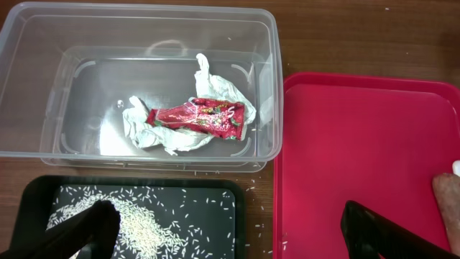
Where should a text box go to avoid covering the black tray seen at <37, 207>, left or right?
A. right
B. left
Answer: A
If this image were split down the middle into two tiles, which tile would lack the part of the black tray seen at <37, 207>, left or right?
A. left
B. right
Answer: B
